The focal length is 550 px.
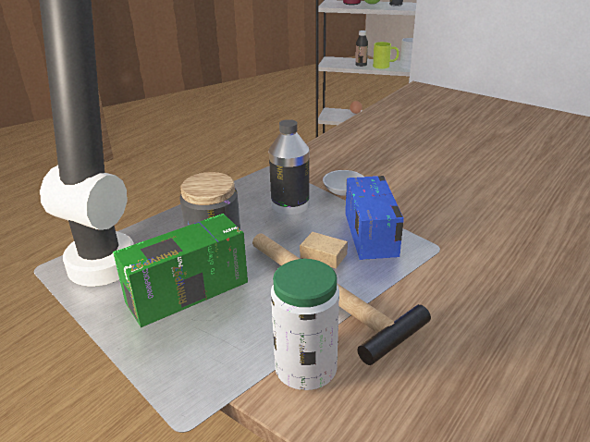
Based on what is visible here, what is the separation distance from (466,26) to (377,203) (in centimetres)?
77.3

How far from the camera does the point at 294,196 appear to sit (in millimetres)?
944

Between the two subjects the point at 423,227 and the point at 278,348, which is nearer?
the point at 278,348

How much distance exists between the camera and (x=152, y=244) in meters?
0.738

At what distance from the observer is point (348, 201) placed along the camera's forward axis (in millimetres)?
920

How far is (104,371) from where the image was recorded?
5.279 feet

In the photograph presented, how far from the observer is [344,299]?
2.424 ft

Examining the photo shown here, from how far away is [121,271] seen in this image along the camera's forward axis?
717 millimetres

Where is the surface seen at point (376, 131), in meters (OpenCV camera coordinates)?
(0.186, -0.203, 1.256)

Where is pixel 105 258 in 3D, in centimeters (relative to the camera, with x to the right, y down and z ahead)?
(-27.6, 5.5, 80.6)

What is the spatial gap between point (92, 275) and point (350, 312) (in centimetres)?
37.2

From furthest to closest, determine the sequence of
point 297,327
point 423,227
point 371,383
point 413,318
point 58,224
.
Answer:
point 58,224 > point 423,227 > point 413,318 > point 371,383 > point 297,327

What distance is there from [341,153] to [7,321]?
1.297 meters

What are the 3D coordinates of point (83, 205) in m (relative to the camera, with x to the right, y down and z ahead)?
(-0.280, -0.020, 0.731)

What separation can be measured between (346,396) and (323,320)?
0.373 ft

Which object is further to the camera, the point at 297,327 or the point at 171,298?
the point at 171,298

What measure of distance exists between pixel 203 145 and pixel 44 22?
2.246 m

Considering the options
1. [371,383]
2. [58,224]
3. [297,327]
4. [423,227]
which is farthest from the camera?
[58,224]

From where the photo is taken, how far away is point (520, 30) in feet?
4.314

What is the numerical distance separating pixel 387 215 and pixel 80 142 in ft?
1.435

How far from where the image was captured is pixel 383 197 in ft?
2.835

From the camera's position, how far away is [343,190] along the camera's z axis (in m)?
0.987

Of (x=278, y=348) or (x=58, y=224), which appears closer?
(x=278, y=348)
